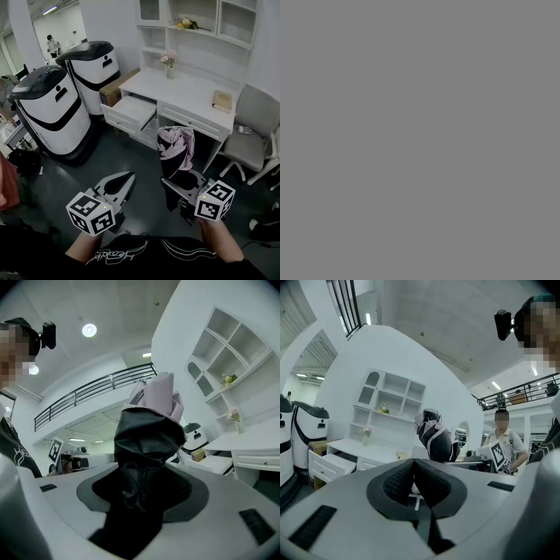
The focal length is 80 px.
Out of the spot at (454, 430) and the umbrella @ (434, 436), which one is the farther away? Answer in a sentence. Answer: The more distant is the spot at (454, 430).
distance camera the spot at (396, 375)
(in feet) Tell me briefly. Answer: 4.0 feet or so.
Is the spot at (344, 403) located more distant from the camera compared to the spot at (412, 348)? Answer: no
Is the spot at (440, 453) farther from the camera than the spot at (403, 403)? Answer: no
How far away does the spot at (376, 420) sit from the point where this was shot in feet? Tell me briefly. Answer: Somewhere near 4.3 feet.
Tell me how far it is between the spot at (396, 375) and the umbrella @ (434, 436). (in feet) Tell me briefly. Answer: Around 4.4 feet, point to point.
